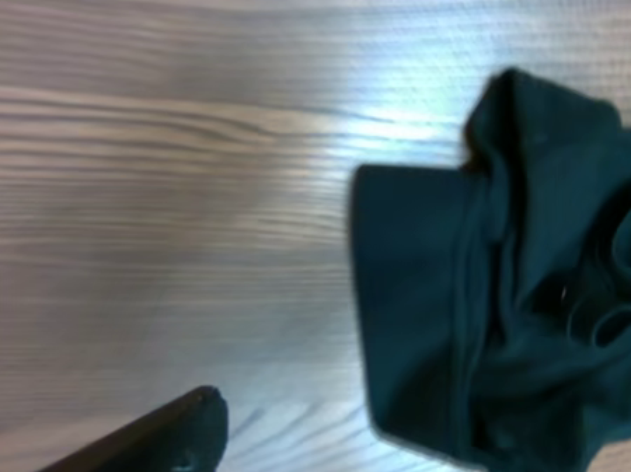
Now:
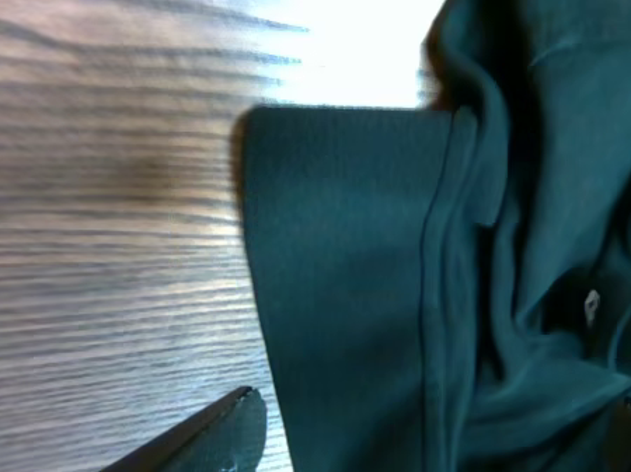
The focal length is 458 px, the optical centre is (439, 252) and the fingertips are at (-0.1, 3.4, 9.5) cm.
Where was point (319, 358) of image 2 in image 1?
[386, 318]
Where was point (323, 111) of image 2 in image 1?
[398, 168]
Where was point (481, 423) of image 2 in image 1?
[488, 373]
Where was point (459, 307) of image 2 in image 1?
[476, 292]
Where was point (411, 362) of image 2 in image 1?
[444, 326]
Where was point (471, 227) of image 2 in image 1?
[486, 242]
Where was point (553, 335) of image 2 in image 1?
[538, 315]
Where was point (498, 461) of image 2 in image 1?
[498, 400]
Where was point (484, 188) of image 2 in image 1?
[493, 218]
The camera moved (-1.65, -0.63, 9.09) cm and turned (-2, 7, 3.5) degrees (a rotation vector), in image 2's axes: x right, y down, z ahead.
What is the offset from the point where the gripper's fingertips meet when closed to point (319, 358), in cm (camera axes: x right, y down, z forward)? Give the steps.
Same point in image 1: (386, 318)
Lens distortion: small
With the camera's turn undone = (386, 318) rotated by (2, -7, -3.5) degrees = (332, 308)
Disparity in y = 308 - 358 = -50 px
Pixels from centre = 308 - 252 = 56 px
Depth = (focal length * move down - pixels from centre * move ahead) / disparity = (458 * (-0.63) - 56 * 9.09) / (-50) = (-288.54 - 509.04) / (-50) = -797.58 / (-50) = 16.0 cm
Right of the camera = (x - centre x) * depth / focal length = (319 - 439) * 16.0 / 458 = -4.2 cm
Down from the camera = (y - centre y) * depth / focal length = (358 - 252) * 16.0 / 458 = 3.7 cm
Offset = (right, down, depth) - fingertips = (-4.2, 3.7, 16.0) - (-0.1, 3.4, 9.5) = (-4.1, 0.3, 6.5) cm
If I closed now, would that point be between the fingertips? no
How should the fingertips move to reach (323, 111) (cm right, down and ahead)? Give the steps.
Same point in image 1: (398, 168)
Lens distortion: small
With the camera's turn undone = (398, 168) rotated by (2, -7, -3.5) degrees = (334, 154)
Disparity in y = 154 - 111 = 43 px
Pixels from centre = 154 - 252 = -98 px
Depth = (focal length * move down - pixels from centre * move ahead) / disparity = (458 * (-0.63) - (-98) * 9.09) / 43 = (-288.54 - (-890.82)) / 43 = 602.28 / 43 = 14.0 cm
Right of the camera = (x - centre x) * depth / focal length = (323 - 439) * 14.0 / 458 = -3.5 cm
Down from the camera = (y - centre y) * depth / focal length = (111 - 252) * 14.0 / 458 = -4.3 cm
Offset = (right, down, depth) - fingertips = (-3.5, -4.3, 14.0) - (-0.1, 3.4, 9.5) = (-3.4, -7.7, 4.5) cm
If I closed now, would that point be between the fingertips? no
